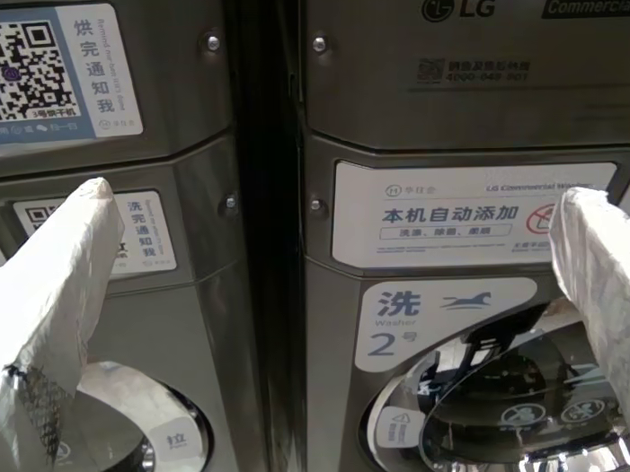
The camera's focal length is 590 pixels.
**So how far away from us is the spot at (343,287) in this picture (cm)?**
51.6cm.

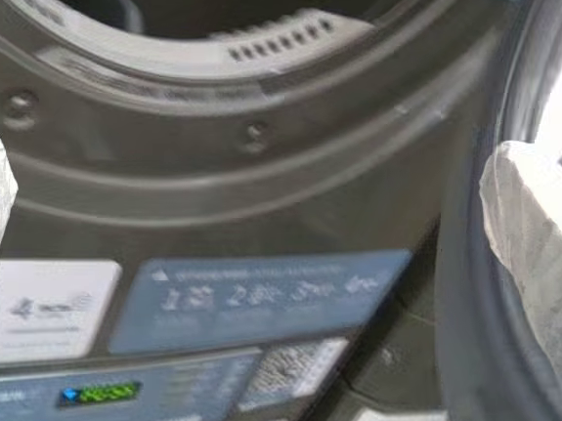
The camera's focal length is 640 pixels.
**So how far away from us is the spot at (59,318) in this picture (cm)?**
42.8cm.

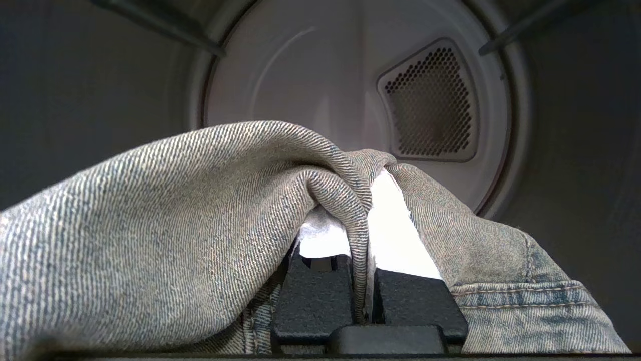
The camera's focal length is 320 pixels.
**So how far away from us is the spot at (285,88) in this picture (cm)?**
64.9cm.

